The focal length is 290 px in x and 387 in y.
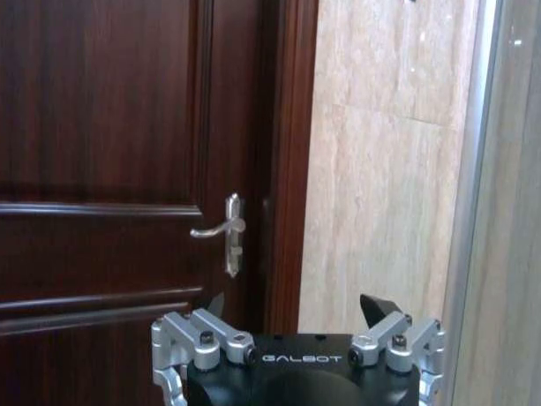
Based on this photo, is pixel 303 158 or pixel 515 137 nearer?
pixel 303 158

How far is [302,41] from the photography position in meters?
0.569

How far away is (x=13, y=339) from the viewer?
548 millimetres

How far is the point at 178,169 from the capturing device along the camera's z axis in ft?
2.046

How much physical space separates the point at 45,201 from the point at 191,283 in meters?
0.300

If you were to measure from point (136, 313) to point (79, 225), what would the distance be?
6.93 inches

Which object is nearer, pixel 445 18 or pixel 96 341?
pixel 96 341

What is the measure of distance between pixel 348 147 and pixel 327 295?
0.858 ft

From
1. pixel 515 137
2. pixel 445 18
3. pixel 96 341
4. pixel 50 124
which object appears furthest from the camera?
pixel 515 137

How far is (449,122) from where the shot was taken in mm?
760

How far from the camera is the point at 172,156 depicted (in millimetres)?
617

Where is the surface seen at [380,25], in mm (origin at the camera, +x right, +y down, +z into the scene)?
(254, -306, 651)

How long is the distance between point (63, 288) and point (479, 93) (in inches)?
41.42

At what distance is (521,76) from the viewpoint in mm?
760

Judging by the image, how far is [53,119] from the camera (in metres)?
0.538

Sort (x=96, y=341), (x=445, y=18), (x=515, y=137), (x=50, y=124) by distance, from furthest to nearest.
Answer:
(x=515, y=137) → (x=445, y=18) → (x=96, y=341) → (x=50, y=124)

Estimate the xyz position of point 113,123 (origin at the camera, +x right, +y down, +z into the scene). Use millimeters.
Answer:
(-309, -118, 572)

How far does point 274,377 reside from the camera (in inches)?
4.74

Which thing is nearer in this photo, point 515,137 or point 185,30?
point 185,30

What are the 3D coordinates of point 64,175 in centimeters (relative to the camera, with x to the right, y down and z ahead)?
(-39.0, -4.0, 55.3)

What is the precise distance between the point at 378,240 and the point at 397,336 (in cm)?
61.5

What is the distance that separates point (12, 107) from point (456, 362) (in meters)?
1.124

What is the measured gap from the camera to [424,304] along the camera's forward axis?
2.603ft
